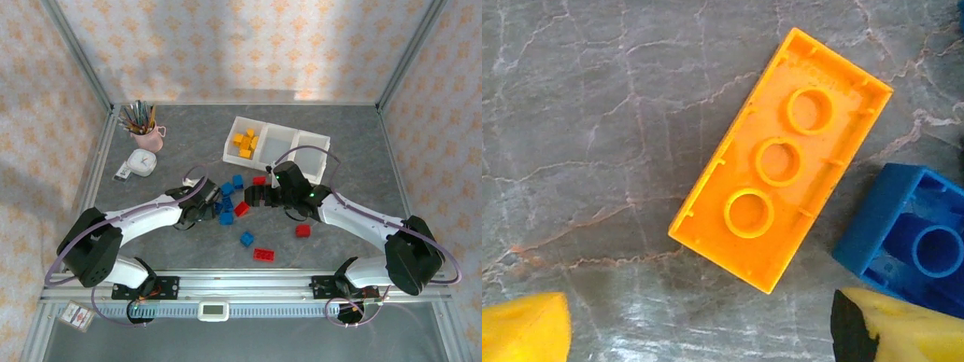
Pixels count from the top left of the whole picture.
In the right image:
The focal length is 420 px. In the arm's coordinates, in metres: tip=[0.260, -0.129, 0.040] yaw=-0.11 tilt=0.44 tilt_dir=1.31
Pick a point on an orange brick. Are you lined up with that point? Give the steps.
Orange brick: pixel (782, 159)
Going straight down, the gripper lands at: (690, 270)
Error right in the picture ≈ 0.025 m
Error up in the picture ≈ 0.033 m
Picture right, in the arm's axes = (cos(yaw), sin(yaw)) = (cos(-0.11), sin(-0.11)) = (0.994, -0.110)
Picture up, in the arm's axes = (-sin(yaw), cos(yaw)) = (0.110, 0.994)
Move = error right × picture right + error up × picture up = 0.025 × (0.994, -0.110) + 0.033 × (0.110, 0.994) = (0.028, 0.030) m
Target = tip + move = (0.260, -0.129) + (0.028, 0.030) = (0.288, -0.099) m
Distance to move = √(0.028² + 0.030²) = 0.041 m
Lined up (within 0.02 m)? 0.041 ≥ 0.02, so no
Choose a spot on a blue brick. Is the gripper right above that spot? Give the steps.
Blue brick: pixel (928, 235)
Going straight down, the gripper lands at: (690, 270)
Error right in the picture ≈ 0.063 m
Error up in the picture ≈ 0.012 m
Picture right, in the arm's axes = (cos(yaw), sin(yaw)) = (cos(-0.11), sin(-0.11)) = (0.994, -0.110)
Picture up, in the arm's axes = (-sin(yaw), cos(yaw)) = (0.110, 0.994)
Move = error right × picture right + error up × picture up = 0.063 × (0.994, -0.110) + 0.012 × (0.110, 0.994) = (0.064, 0.005) m
Target = tip + move = (0.260, -0.129) + (0.064, 0.005) = (0.324, -0.124) m
Distance to move = √(0.064² + 0.005²) = 0.064 m
Lined up (within 0.02 m)? 0.064 ≥ 0.02, so no
